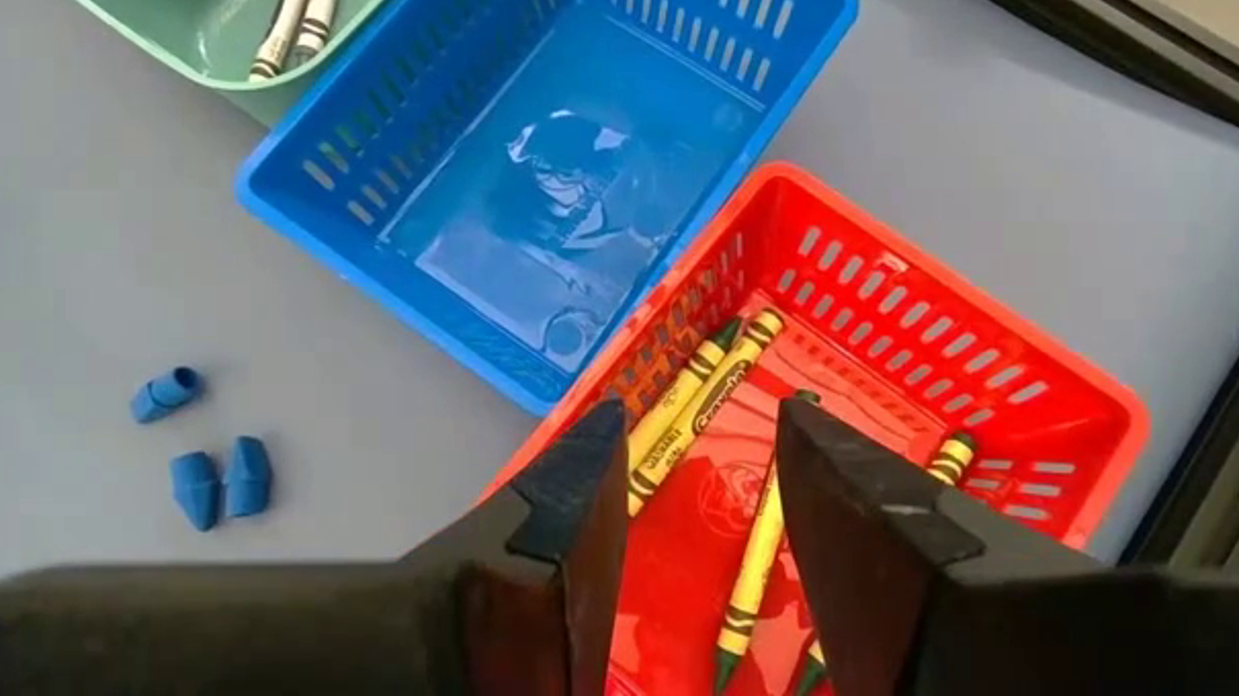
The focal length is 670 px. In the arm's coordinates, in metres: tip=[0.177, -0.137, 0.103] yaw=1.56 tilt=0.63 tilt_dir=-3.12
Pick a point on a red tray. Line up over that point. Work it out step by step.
Red tray: pixel (920, 377)
Spot straight below the gripper: (681, 471)
Gap right in the image ≈ 0.073 m
Gap up in the image ≈ 0.027 m
Image right, in the arm's axes = (cos(yaw), sin(yaw)) = (cos(1.56), sin(1.56)) = (0.011, 1.000)
Image up, in the arm's axes = (-sin(yaw), cos(yaw)) = (-1.000, 0.011)
Move = gap right * image right + gap up * image up = 0.073 * (0.011, 1.000) + 0.027 * (-1.000, 0.011) = (-0.026, 0.073) m
Target = tip + move = (0.177, -0.137) + (-0.026, 0.073) = (0.151, -0.064) m
Distance to move = sqrt((-0.026)^2 + 0.073^2) = 0.077 m
Lined up already (within 0.02 m)? 0.077 >= 0.02, so no
